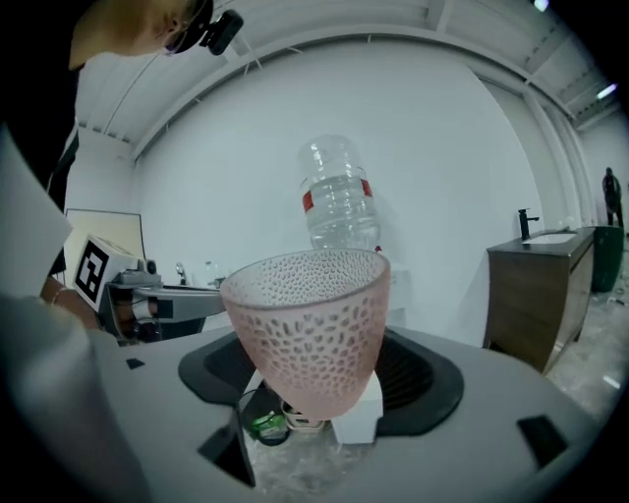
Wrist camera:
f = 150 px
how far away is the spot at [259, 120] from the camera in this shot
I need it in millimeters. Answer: It's 770 millimeters away.
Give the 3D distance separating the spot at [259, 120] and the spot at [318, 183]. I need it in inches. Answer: About 33.5 inches apart.
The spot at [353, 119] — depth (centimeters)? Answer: 65.3 centimeters, roughly.
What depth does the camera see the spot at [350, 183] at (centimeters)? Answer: The spot at [350, 183] sits about 40.1 centimeters away.
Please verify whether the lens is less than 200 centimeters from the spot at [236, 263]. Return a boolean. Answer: true
